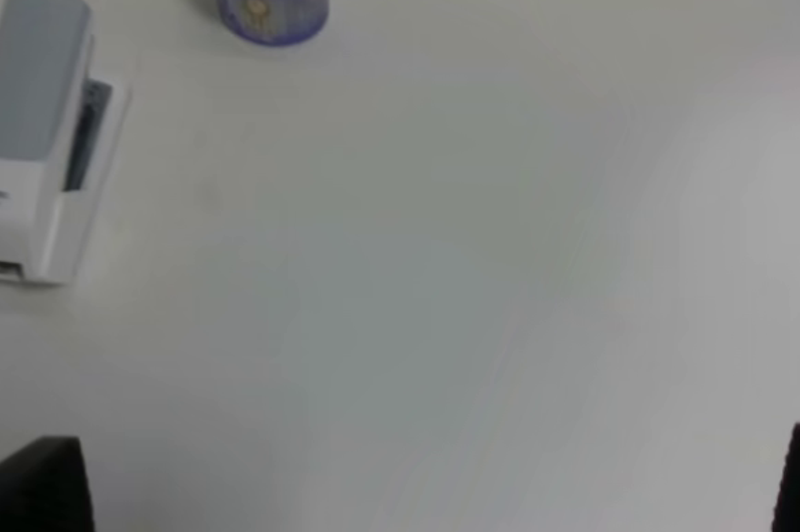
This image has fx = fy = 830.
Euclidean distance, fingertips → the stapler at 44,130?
~31.1 cm
